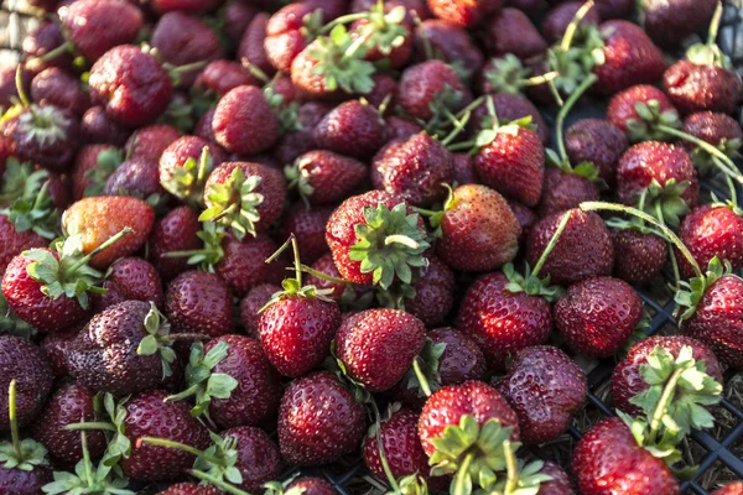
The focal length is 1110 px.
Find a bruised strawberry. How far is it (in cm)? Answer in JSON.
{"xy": [544, 391], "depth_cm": 35.1}
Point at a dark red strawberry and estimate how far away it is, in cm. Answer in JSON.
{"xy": [640, 360], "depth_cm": 35.7}
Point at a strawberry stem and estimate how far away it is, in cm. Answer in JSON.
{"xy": [650, 222], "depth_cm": 38.3}
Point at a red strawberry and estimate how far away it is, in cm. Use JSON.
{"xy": [370, 232], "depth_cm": 36.0}
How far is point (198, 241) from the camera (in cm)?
40.8
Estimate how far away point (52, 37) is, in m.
0.46
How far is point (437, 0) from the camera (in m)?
0.47
